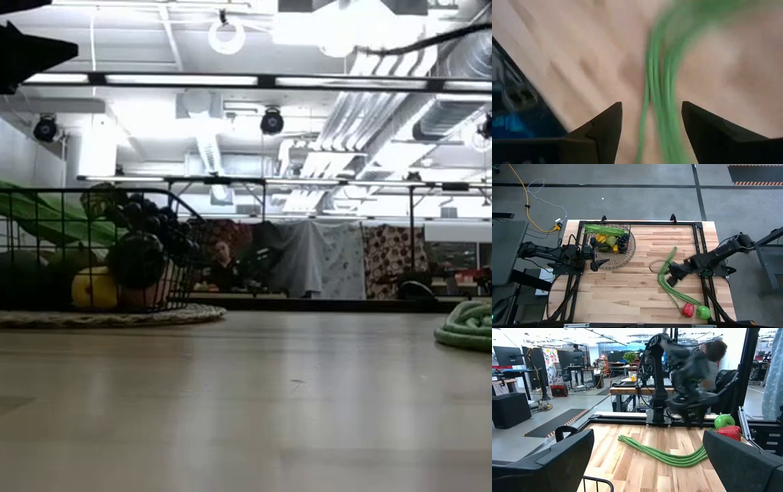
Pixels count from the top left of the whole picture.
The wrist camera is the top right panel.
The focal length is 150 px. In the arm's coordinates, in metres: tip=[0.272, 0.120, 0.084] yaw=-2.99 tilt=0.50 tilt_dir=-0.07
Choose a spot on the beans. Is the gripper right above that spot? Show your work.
Beans: pixel (668, 74)
Where the gripper would land: (683, 80)
Error right in the picture ~ -0.018 m
Error up in the picture ~ 0.007 m
Picture right, in the arm's axes = (cos(yaw), sin(yaw)) = (cos(-2.99), sin(-2.99)) = (-0.989, -0.151)
Picture up, in the arm's axes = (-sin(yaw), cos(yaw)) = (0.151, -0.989)
Move = error right * picture right + error up * picture up = -0.018 * (-0.989, -0.151) + 0.007 * (0.151, -0.989) = (0.019, -0.004) m
New position = tip + move = (0.272, 0.120) + (0.019, -0.004) = (0.291, 0.116) m
Distance to move = sqrt(0.019**2 + (-0.004)**2) = 0.019 m
Lined up (within 0.02 m)? 0.019 < 0.02, so yes
